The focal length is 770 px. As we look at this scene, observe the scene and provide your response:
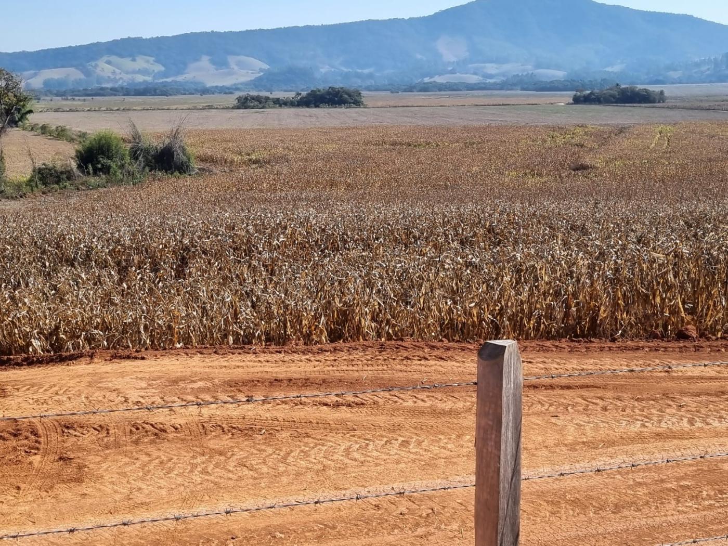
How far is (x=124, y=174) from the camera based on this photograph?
34375mm

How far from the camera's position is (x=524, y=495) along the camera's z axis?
5.02 metres

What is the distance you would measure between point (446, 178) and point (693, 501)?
2748 cm

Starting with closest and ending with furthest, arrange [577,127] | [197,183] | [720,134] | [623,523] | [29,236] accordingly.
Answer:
[623,523], [29,236], [197,183], [720,134], [577,127]

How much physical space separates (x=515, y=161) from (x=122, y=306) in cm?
3123

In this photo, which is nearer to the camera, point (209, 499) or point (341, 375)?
point (209, 499)

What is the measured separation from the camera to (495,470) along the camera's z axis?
2.90 metres

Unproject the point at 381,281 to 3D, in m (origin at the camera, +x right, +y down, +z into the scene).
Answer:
(0.22, 0.10, 9.62)

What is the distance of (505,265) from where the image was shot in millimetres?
10312

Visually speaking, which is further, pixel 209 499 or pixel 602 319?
pixel 602 319

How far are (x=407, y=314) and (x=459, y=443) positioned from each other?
3149 millimetres

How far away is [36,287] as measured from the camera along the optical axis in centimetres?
1029

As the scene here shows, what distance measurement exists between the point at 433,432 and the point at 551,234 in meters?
8.78

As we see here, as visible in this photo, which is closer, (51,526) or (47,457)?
(51,526)

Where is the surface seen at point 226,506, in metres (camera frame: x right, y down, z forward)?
(-0.88, 1.50, 4.93)

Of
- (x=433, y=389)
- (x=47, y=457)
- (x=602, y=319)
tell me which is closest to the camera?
(x=47, y=457)

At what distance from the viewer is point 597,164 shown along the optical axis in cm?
3638

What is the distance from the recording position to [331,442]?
5797mm

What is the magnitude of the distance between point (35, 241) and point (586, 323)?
35.2 ft

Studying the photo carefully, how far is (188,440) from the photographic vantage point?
5.85 m

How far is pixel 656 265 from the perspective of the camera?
31.5ft

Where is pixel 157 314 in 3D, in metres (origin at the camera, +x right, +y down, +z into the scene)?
(-2.35, 0.47, 8.76)

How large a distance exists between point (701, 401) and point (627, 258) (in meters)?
4.28
